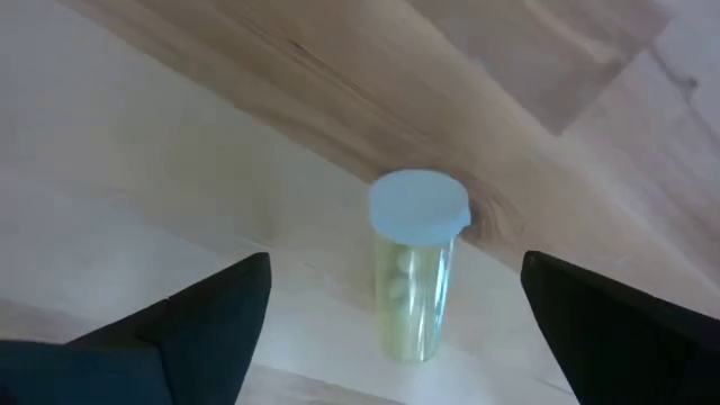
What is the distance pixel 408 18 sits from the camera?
0.281ft

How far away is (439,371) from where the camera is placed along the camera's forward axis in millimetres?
167

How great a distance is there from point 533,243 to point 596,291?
5.7 cm

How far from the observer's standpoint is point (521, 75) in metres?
0.10

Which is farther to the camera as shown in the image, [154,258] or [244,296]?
[154,258]

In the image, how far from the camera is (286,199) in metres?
0.11

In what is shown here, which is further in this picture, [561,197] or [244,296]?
[561,197]

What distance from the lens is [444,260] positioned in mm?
127

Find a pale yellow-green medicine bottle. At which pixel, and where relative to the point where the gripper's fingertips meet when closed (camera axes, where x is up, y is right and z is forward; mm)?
(413, 286), offset (-9, 7, 17)

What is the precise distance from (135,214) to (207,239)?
2.0 centimetres

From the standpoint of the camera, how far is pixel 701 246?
0.493 feet

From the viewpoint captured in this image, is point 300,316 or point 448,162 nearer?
point 448,162

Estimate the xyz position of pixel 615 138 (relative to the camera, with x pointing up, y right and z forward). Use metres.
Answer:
(0.021, 0.080, 0.114)

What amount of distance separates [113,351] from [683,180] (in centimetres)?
17.1

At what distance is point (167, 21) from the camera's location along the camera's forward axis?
7.8cm

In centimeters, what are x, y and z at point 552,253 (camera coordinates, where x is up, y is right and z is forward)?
(-1.8, 7.2, 13.7)

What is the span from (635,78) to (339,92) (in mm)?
86

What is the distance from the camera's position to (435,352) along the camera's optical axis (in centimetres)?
15.8
